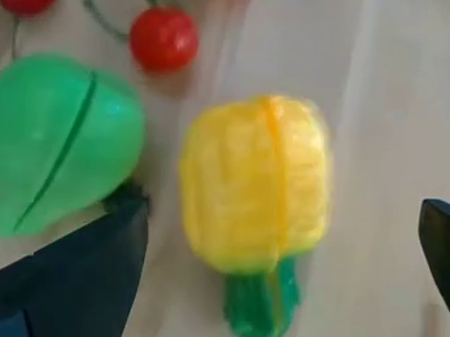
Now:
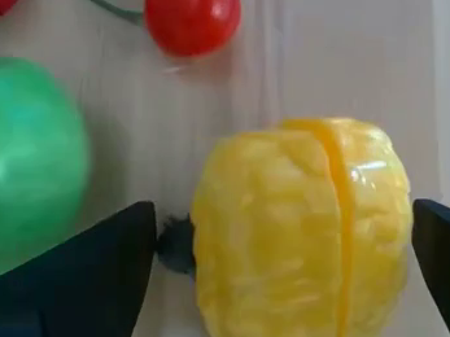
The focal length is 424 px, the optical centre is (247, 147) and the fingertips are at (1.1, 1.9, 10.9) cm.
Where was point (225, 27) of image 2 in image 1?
[184, 56]
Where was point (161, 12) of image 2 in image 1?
[141, 38]
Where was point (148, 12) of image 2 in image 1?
[132, 36]
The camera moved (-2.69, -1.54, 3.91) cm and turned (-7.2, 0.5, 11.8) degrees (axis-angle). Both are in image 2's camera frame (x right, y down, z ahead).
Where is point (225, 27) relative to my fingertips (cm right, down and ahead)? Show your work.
In image 1: (184, 56)
Lens distortion: small
Corrected for the turn = (184, 56) rotated by (7.2, -0.5, -11.8) degrees = (155, 15)
Parallax in x = 155 - 225 = -70 px
Pixels from centre = 155 - 247 = -92 px
Depth = (focal length × move right - pixels from centre × move ahead) / parallax = (424 × (-2.69) - (-92) × 3.91) / (-70) = (-1140.56 - (-359.72)) / (-70) = -780.84 / (-70) = 11.2 cm
Right of the camera = (x - centre x) × depth / focal length = (225 - 247) × 11.2 / 424 = -0.6 cm
Down from the camera = (y - centre y) × depth / focal length = (27 - 147) × 11.2 / 424 = -3.2 cm
Offset = (right, down, depth) - fingertips = (-0.6, -3.2, 11.2) - (1.1, 1.9, 10.9) = (-1.7, -5.1, 0.3) cm
Between the fingers? no
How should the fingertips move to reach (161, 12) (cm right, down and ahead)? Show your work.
In image 1: (141, 38)
Lens distortion: small
Corrected for the turn = (141, 38) rotated by (7.2, -0.5, -11.8) degrees = (106, 5)
Parallax in x = 106 - 161 = -55 px
Pixels from centre = 106 - 247 = -141 px
Depth = (focal length × move right - pixels from centre × move ahead) / parallax = (424 × (-2.69) - (-141) × 3.91) / (-55) = (-1140.56 - (-551.31)) / (-55) = -589.25 / (-55) = 10.7 cm
Right of the camera = (x - centre x) × depth / focal length = (161 - 247) × 10.7 / 424 = -2.2 cm
Down from the camera = (y - centre y) × depth / focal length = (12 - 147) × 10.7 / 424 = -3.4 cm
Offset = (right, down, depth) - fingertips = (-2.2, -3.4, 10.7) - (1.1, 1.9, 10.9) = (-3.3, -5.3, -0.2) cm
Between the fingers? no
